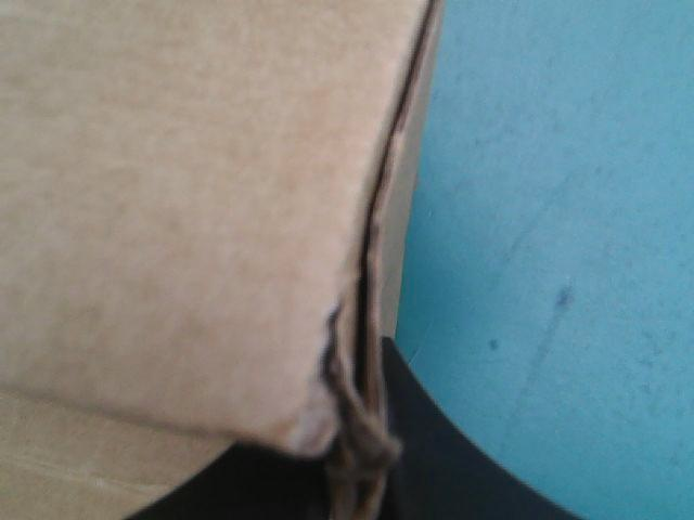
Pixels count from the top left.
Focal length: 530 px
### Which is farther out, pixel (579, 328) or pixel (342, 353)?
pixel (579, 328)

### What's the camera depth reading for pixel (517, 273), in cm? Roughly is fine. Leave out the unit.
25

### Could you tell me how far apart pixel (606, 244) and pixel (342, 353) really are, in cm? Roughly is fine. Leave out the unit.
19

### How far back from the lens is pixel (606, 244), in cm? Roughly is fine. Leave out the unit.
24

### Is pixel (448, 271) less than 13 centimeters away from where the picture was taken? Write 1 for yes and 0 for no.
0

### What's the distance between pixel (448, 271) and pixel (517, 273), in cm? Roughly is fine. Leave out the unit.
3

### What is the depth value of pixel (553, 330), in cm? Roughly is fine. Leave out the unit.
25

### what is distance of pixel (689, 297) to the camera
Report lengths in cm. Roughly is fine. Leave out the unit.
24

